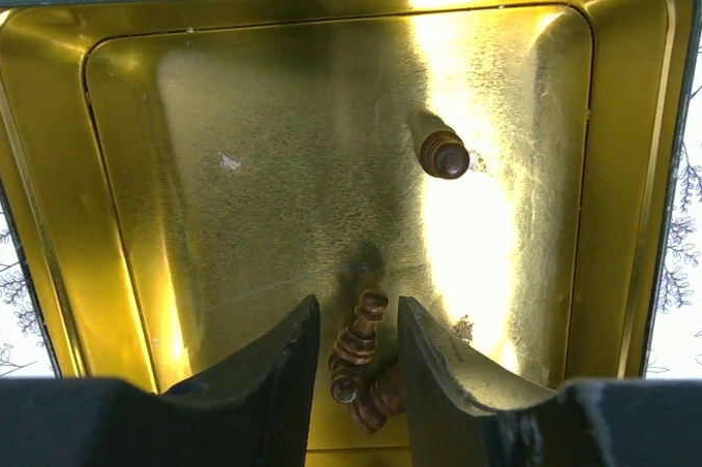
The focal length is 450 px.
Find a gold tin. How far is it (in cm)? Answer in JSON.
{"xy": [219, 186], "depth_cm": 16.1}
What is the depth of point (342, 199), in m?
0.162
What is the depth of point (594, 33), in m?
0.142
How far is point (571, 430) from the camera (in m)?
0.034
